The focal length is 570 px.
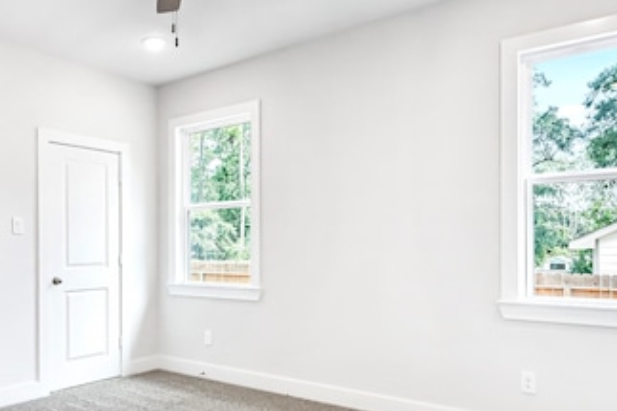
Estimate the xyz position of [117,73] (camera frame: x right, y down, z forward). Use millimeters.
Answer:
(-1673, -1147, 4752)

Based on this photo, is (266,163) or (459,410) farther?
(266,163)

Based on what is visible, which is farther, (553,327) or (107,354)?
(107,354)

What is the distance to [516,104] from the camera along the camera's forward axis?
11.6ft

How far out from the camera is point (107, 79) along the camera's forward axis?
4.71 m

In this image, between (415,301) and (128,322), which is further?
(128,322)

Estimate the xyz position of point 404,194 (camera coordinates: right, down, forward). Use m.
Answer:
(0.59, -0.07, 3.88)

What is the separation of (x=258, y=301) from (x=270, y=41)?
2.00m

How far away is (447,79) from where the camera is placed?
3750 mm

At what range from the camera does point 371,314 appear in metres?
3.96

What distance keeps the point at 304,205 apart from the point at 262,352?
48.0 inches

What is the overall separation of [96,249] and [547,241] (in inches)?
129

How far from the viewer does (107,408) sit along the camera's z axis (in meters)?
3.75

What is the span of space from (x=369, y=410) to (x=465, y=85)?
220 cm

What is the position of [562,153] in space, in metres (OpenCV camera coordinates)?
(1.38, -0.28, 3.47)

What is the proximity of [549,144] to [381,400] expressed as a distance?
1902mm

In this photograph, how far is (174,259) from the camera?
5034mm

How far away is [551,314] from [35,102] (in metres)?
3.74

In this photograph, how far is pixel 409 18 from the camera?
3886 millimetres

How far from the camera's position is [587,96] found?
3432mm

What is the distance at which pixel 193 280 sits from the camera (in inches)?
197
